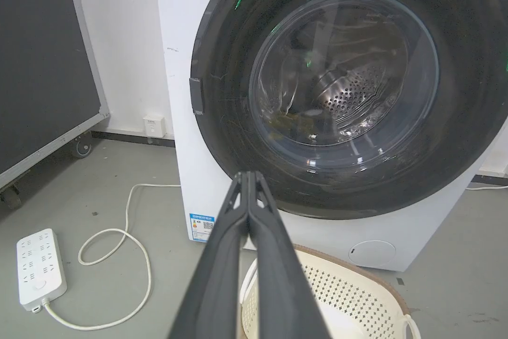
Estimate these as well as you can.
Does the white power strip measure more than 4.9cm in width? True or false? True.
In the photo, is the white power strip right or left of the machine @ column 350, row 97? Left.
To get the white power strip to the machine @ column 350, row 97, which way does it have to go in the frame: down or up? Up.
